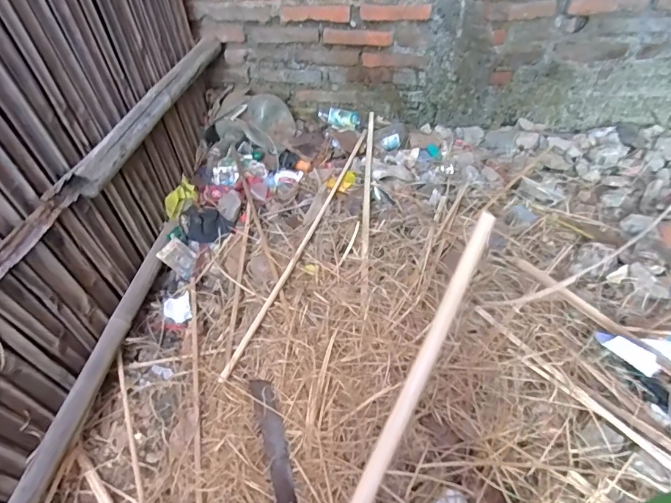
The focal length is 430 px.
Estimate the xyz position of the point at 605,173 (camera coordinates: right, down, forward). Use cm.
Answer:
(83.1, -24.0, 133.6)

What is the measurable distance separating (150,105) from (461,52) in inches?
35.35

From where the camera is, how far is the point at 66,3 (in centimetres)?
82.2

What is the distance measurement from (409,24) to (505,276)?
2.560ft

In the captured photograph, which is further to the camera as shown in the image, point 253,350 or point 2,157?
point 253,350

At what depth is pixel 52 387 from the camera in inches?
32.53

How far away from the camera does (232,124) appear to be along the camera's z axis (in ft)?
4.479

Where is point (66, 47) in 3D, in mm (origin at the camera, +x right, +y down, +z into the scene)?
(-514, -391, 829)

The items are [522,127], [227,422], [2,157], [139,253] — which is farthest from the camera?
[522,127]

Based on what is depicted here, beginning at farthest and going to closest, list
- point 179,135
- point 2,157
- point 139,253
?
1. point 179,135
2. point 139,253
3. point 2,157

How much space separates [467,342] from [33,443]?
0.829 meters

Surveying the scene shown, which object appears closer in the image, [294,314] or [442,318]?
[442,318]

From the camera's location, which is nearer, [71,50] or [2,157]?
[2,157]

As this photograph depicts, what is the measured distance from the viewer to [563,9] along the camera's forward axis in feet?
4.089

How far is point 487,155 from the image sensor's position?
4.514ft

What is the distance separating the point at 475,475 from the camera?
0.720 m

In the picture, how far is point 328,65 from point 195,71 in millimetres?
424

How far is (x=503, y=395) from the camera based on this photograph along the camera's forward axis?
82.3 centimetres

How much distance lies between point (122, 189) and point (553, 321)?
1.007 m

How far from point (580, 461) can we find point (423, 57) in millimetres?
1120

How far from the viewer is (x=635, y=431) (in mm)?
774

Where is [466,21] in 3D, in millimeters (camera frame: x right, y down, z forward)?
(376, -662, 1244)

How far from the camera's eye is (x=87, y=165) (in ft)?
2.761
